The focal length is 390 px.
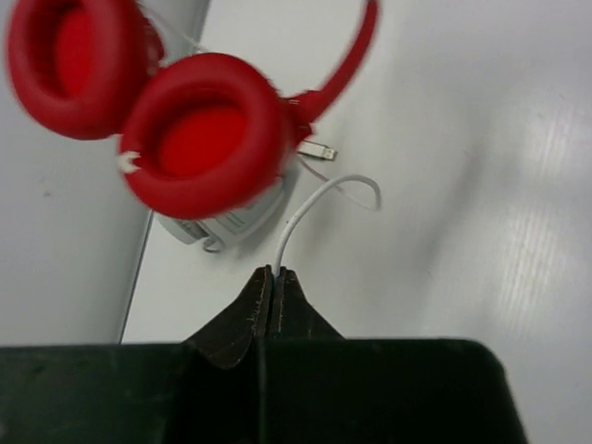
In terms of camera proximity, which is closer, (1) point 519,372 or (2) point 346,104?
(1) point 519,372

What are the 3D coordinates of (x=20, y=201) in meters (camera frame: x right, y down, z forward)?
(-0.386, -0.029, 0.543)

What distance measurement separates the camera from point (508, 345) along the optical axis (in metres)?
0.32

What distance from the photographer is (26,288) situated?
55.7 cm

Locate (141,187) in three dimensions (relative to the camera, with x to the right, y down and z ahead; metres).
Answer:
(-0.077, -0.017, 0.195)

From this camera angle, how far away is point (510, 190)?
339mm

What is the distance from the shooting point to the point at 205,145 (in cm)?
19.9

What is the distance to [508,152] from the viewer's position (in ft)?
1.14

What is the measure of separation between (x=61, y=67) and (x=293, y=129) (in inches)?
5.26

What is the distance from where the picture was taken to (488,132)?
0.36 meters

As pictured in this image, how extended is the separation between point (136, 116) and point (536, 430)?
35.4 cm

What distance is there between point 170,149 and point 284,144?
0.06m

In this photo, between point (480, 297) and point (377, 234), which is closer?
point (480, 297)

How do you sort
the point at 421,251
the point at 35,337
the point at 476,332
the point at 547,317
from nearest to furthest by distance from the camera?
the point at 547,317 < the point at 476,332 < the point at 421,251 < the point at 35,337

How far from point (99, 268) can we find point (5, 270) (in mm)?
129

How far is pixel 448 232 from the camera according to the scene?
0.36 meters

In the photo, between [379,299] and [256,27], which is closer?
[379,299]

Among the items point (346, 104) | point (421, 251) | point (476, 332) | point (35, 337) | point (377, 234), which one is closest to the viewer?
point (476, 332)

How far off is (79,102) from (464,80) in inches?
13.38

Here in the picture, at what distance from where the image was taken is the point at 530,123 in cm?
34.1

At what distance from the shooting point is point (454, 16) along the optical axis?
402 mm

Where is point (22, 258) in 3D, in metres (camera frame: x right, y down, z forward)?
(-0.390, 0.053, 0.551)

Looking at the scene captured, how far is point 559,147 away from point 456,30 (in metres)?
0.16
